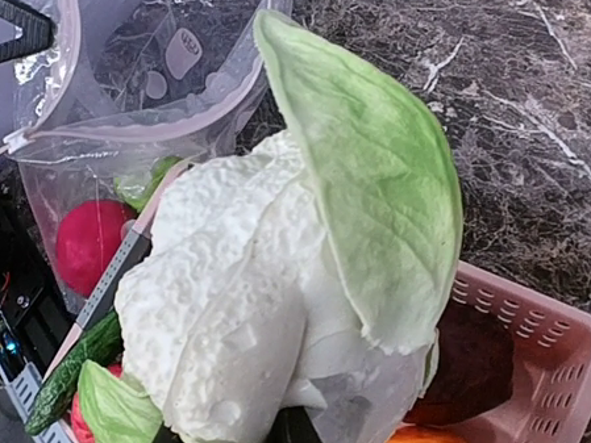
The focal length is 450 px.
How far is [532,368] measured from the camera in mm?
248

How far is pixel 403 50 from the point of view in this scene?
387 millimetres

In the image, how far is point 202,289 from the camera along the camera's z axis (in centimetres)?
7.2

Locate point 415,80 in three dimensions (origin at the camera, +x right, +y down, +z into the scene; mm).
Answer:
(106, -119, 369)

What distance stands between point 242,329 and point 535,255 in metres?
0.272

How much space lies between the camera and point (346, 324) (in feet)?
0.253

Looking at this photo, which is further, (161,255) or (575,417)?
(575,417)

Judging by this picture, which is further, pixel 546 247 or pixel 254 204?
pixel 546 247

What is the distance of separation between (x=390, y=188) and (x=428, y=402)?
174 mm

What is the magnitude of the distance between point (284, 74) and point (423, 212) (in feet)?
0.123

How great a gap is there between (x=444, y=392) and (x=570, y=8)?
35.7cm

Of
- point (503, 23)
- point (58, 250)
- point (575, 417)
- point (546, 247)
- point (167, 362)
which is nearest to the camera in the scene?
point (167, 362)

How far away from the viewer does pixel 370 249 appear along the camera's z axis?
0.252 ft

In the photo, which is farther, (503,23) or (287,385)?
(503,23)

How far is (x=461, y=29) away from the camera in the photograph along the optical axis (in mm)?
373

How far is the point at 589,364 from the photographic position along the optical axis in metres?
0.173

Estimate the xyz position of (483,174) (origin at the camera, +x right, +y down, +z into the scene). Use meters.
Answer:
(0.140, -0.033, 0.315)

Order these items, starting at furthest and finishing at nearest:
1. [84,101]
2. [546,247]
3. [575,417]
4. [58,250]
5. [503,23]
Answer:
[503,23] > [58,250] > [546,247] > [84,101] > [575,417]

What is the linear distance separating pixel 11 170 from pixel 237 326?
624mm

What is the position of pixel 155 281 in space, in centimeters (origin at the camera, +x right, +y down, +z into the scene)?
(-2.4, 1.1, 7.7)

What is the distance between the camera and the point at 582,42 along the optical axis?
32.2cm

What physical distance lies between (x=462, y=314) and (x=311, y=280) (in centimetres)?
18.8

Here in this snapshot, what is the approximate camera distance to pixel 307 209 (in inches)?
3.01
